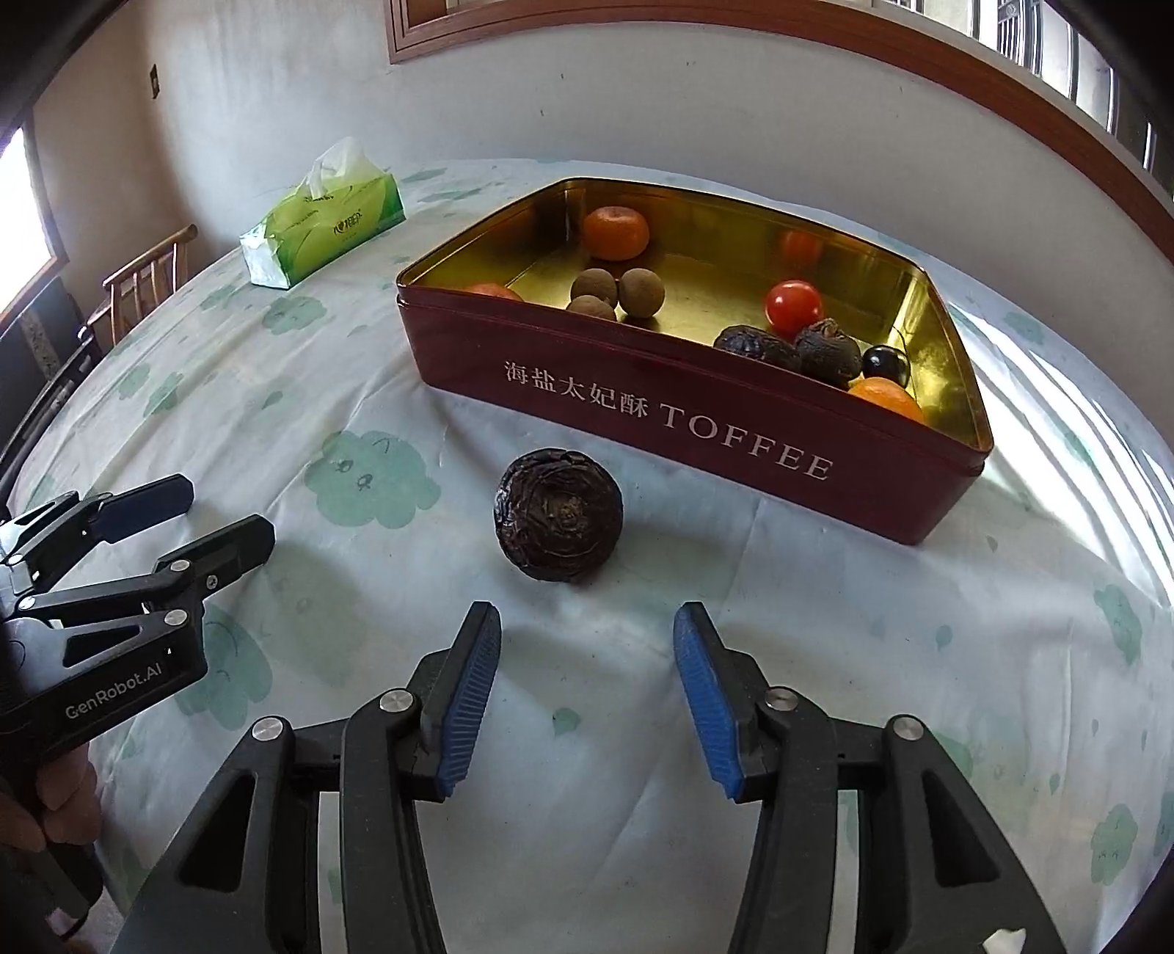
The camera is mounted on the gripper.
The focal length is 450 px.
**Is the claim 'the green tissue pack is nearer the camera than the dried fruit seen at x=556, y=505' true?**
no

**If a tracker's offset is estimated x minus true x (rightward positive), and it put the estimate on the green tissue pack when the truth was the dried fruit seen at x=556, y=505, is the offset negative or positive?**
negative

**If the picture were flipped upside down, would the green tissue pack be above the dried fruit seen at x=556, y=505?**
no

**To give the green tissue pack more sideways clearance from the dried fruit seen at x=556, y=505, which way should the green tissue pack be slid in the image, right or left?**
left

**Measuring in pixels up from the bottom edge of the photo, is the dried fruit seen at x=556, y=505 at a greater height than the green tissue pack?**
no

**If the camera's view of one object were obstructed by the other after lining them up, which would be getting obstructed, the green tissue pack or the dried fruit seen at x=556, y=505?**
the green tissue pack

